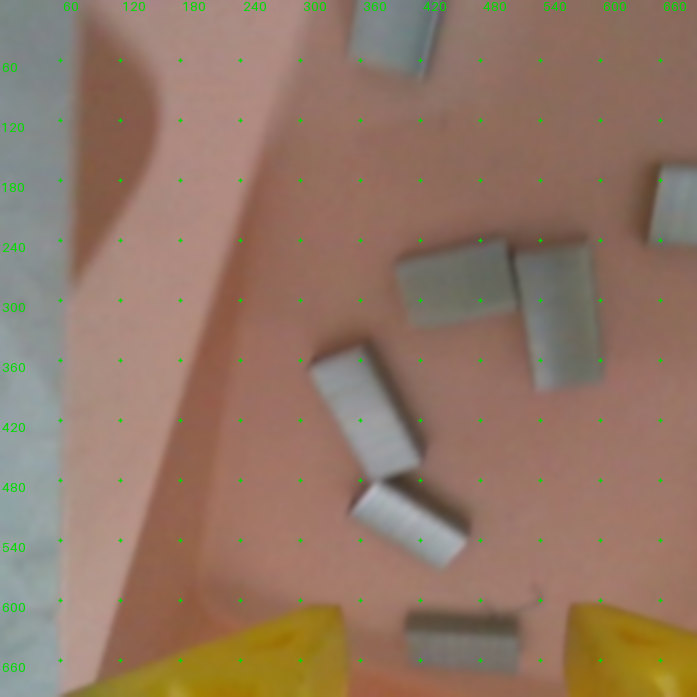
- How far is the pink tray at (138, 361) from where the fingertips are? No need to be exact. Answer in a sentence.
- It's 64 mm.
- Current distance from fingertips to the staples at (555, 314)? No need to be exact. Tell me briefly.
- Roughly 55 mm.
